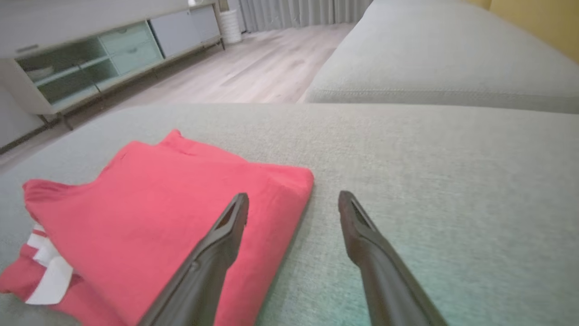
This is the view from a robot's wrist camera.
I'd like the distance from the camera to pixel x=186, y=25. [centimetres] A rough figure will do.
211 cm
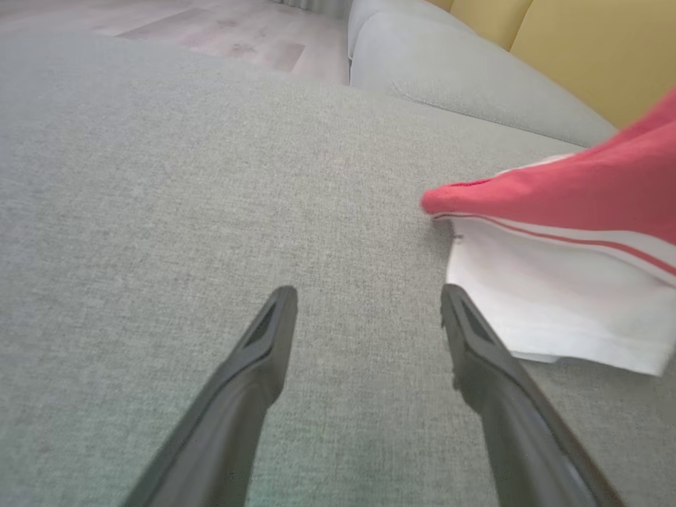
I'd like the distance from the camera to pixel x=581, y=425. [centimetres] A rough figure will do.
14 cm
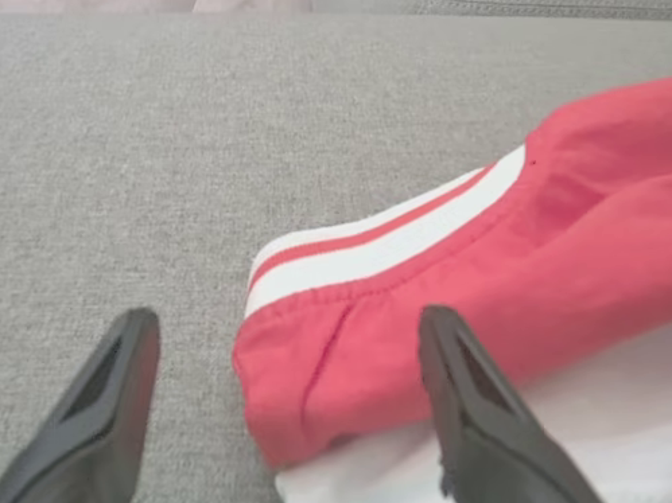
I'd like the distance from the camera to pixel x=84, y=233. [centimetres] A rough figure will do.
20 cm
